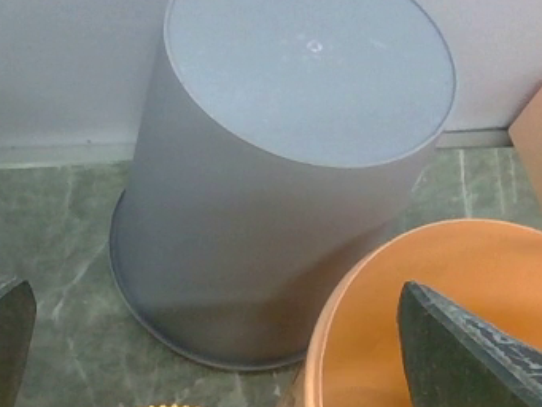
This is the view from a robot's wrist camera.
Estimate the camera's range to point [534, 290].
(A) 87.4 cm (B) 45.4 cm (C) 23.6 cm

(B)

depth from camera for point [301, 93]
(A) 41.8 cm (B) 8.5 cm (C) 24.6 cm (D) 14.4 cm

(A)

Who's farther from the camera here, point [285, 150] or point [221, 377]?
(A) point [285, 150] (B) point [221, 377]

(B)

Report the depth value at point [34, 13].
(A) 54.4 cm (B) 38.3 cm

(A)

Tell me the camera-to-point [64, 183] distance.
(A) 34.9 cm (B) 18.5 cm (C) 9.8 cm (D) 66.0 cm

(D)

